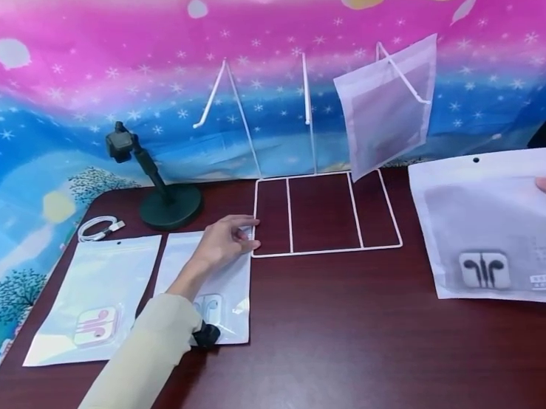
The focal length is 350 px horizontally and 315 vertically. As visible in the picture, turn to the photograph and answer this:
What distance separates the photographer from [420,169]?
47.7cm

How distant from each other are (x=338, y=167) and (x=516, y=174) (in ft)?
1.089

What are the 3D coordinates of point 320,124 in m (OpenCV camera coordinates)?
(0.089, -0.169, 0.664)

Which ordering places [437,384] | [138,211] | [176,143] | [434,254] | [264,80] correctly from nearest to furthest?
[437,384]
[434,254]
[264,80]
[176,143]
[138,211]

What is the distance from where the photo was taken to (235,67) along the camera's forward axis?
21.80 inches

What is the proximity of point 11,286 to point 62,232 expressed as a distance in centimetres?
14.1

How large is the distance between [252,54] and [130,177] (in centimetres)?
39.8

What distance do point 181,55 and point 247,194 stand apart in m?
0.343

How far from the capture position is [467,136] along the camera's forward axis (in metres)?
0.634

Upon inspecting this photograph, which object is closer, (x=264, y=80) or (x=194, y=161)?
(x=264, y=80)

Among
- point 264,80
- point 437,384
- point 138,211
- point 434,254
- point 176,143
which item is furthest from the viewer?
point 138,211

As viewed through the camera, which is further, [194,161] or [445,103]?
[194,161]

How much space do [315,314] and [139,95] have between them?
469 millimetres

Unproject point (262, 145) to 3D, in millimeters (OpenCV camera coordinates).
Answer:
(-21, -130, 691)

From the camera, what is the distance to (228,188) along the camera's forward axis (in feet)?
2.546

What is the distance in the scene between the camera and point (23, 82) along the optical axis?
0.485m

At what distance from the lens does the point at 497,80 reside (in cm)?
55.1

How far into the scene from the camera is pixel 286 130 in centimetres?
67.8

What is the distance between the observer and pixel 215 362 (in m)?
0.502

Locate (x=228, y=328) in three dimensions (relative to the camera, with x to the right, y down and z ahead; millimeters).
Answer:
(-64, 199, 520)

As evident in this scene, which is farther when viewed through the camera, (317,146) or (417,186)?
(317,146)

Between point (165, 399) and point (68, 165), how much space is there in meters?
0.504

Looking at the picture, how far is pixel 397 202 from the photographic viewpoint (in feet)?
2.156
